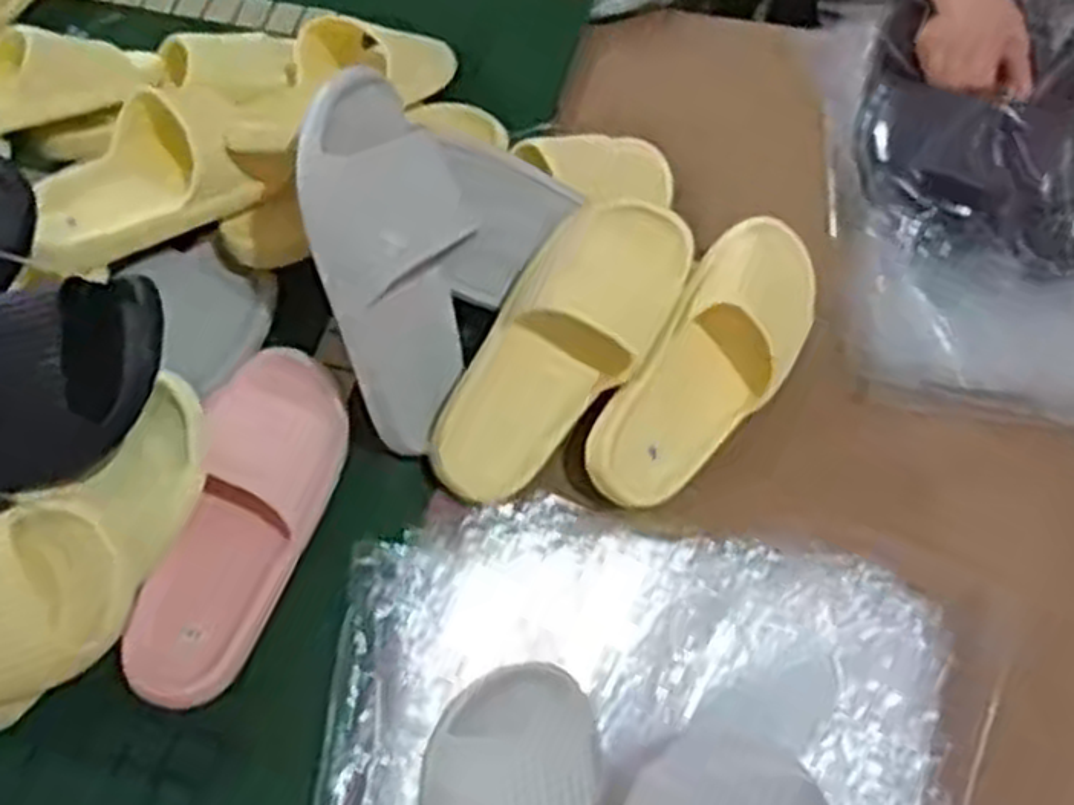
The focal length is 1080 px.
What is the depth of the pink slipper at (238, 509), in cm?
75.4
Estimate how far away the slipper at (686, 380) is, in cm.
79.1
